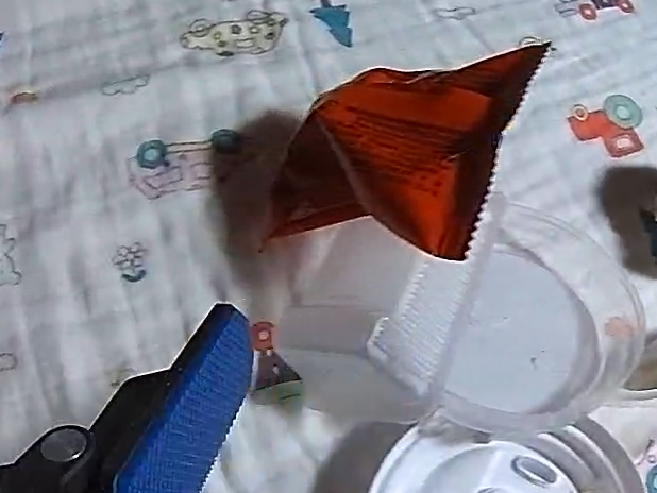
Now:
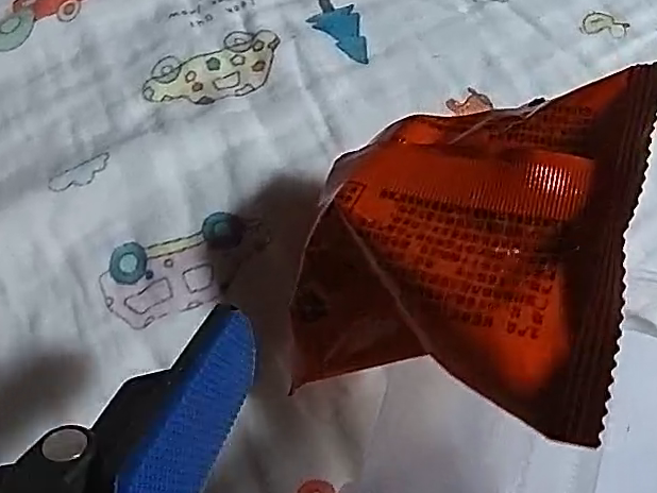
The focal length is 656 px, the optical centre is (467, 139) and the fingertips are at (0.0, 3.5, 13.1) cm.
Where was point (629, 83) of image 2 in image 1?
[522, 57]
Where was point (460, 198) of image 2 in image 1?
[400, 114]
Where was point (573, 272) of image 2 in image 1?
[466, 161]
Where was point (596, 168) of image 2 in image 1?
[491, 102]
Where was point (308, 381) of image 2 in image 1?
[274, 237]
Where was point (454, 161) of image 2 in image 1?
[399, 94]
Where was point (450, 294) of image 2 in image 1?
[383, 165]
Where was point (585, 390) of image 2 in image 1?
[460, 224]
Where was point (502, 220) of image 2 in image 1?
[425, 128]
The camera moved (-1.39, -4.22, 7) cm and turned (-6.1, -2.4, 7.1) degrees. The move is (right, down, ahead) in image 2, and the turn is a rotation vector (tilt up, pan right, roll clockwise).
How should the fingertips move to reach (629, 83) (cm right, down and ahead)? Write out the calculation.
Same point in image 1: (522, 57)
Lens distortion: small
Corrected for the turn = (522, 57) rotated by (6.1, 2.4, -7.1) degrees = (536, -24)
Shift in y = -24 - 83 = -107 px
Pixels from centre = -24 - 139 = -163 px
Depth = (focal length * move down - pixels from centre * move ahead) / shift = (656 * (-4.22) - (-163) * 7) / (-107) = (-2768.32 - (-1141)) / (-107) = -1627.32 / (-107) = 15.2 cm
Right of the camera = (x - centre x) * depth / focal length = (629 - 467) * 15.2 / 656 = 3.8 cm
Down from the camera = (y - centre y) * depth / focal length = (83 - 139) * 15.2 / 656 = -1.3 cm
Offset = (right, down, depth) - fingertips = (3.8, -1.3, 15.2) - (0.0, 3.5, 13.1) = (3.8, -4.8, 2.1) cm
Would the fingertips close on that exact spot? no
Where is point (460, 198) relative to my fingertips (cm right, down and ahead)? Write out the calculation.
Same point in image 1: (400, 114)
Lens distortion: small
Corrected for the turn = (400, 114) rotated by (6.1, 2.4, -7.1) degrees = (420, 51)
Shift in y = 51 - 198 = -147 px
Pixels from centre = 51 - 139 = -88 px
Depth = (focal length * move down - pixels from centre * move ahead) / shift = (656 * (-4.22) - (-88) * 7) / (-147) = (-2768.32 - (-616)) / (-147) = -2152.32 / (-147) = 14.6 cm
Right of the camera = (x - centre x) * depth / focal length = (460 - 467) * 14.6 / 656 = -0.2 cm
Down from the camera = (y - centre y) * depth / focal length = (198 - 139) * 14.6 / 656 = 1.3 cm
Offset = (right, down, depth) - fingertips = (-0.2, 1.3, 14.6) - (0.0, 3.5, 13.1) = (-0.2, -2.2, 1.5) cm
Would the fingertips close on that exact spot? no
